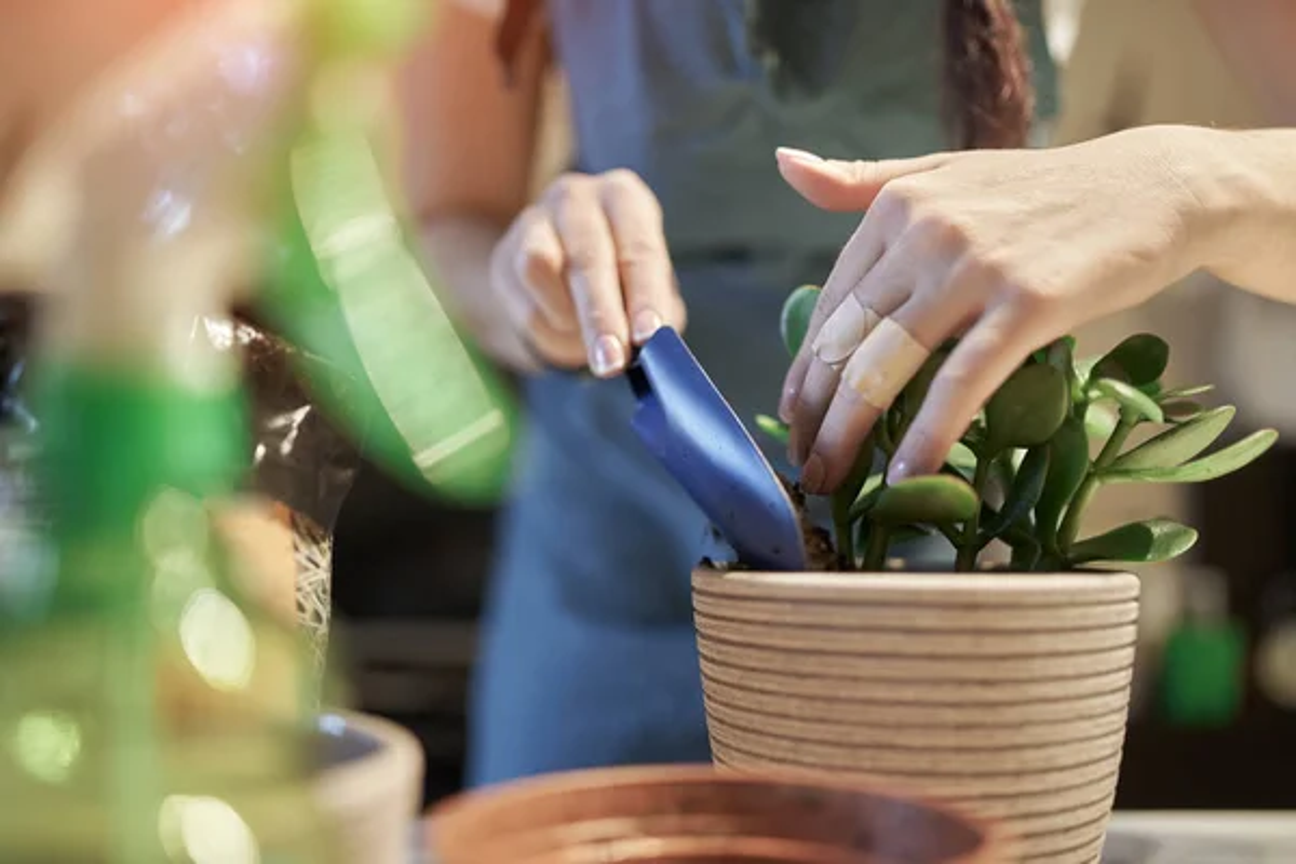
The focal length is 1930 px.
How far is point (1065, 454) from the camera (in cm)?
76.6
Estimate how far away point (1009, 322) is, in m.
0.762
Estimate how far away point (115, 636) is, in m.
0.530
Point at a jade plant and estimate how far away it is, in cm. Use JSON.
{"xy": [1033, 459], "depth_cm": 77.3}
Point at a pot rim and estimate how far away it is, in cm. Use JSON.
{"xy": [927, 582], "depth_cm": 67.3}
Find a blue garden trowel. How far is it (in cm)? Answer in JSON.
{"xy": [713, 454], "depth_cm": 74.0}
